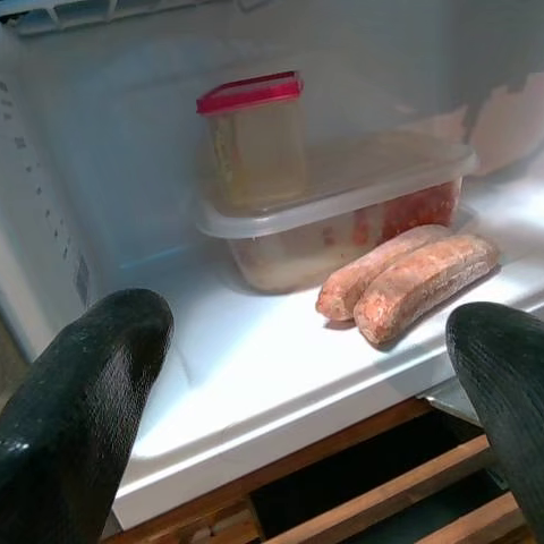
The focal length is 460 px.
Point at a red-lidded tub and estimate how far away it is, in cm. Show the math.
Pixel: (252, 135)
Endpoints: (216, 151), (303, 133)
Size in the image = √((303 − 216)² + (151 − 133)²) = 89 px
Physical size ≈ 5.4 cm
Distance = focal length × physical size / size in the image = 460 × 5.4 / 89 = 27.9 cm
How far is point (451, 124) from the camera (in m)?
0.412
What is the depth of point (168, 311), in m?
0.097
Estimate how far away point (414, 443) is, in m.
0.245
